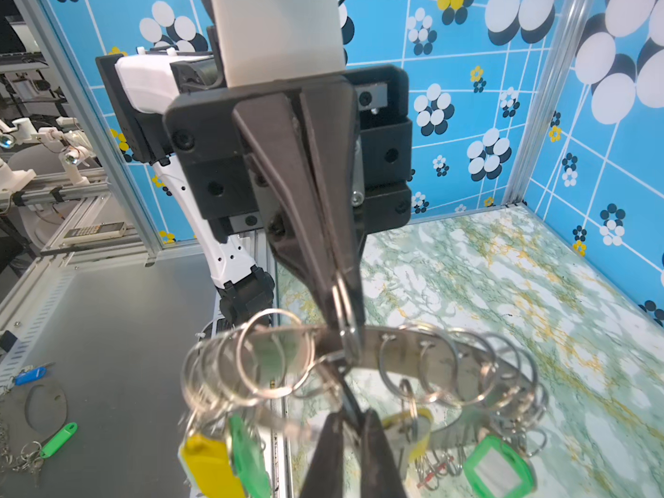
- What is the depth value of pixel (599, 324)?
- 23.0 in
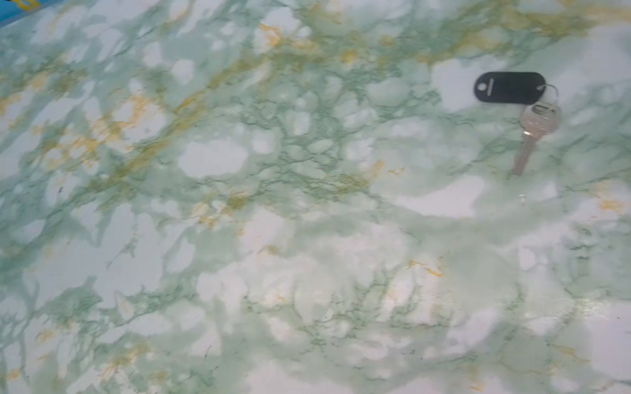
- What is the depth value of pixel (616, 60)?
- 9.0 in
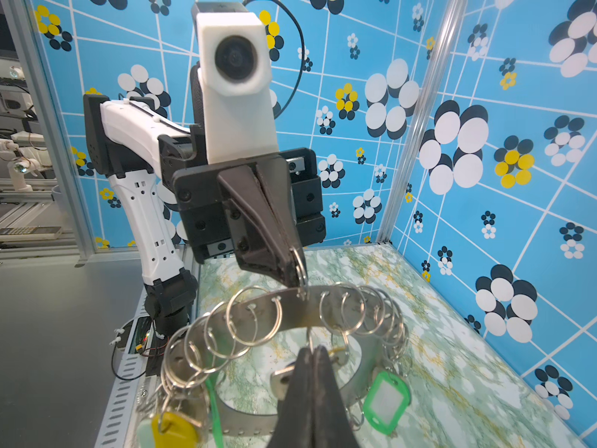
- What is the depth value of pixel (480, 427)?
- 18.4 in
